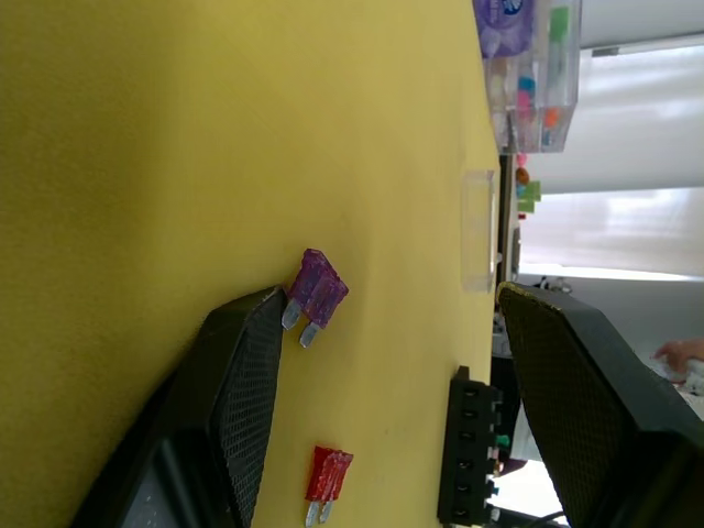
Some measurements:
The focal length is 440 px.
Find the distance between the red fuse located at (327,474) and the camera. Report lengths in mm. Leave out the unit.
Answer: 114
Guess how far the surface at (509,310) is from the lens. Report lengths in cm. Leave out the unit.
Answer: 9.1
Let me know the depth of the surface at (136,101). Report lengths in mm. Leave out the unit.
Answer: 63
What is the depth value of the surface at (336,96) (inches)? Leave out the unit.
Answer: 4.7
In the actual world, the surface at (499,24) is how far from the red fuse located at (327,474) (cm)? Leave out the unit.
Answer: 50.2
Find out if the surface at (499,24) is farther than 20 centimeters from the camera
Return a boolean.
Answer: True
